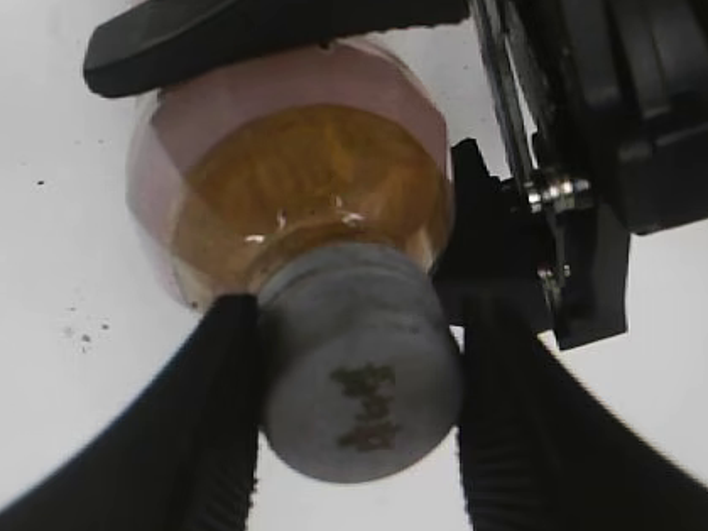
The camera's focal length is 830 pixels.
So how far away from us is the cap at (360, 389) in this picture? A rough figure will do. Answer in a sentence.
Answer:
As far as I can tell, the cap at (360, 389) is 11 cm from the camera.
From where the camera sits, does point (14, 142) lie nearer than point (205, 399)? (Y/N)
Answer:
N
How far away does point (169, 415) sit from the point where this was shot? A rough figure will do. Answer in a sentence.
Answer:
From the lens, point (169, 415) is about 9 cm away.
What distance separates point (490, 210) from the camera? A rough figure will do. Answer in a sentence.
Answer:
The depth of point (490, 210) is 20 cm.
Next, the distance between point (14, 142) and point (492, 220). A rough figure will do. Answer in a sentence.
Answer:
From point (14, 142) to point (492, 220) it is 19 cm.
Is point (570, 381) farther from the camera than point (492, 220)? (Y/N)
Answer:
N
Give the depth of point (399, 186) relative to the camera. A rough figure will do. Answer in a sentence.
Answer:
The distance from the camera to point (399, 186) is 14 cm.
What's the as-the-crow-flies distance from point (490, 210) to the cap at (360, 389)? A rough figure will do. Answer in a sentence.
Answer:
The 3D distance between point (490, 210) and the cap at (360, 389) comes to 10 cm.
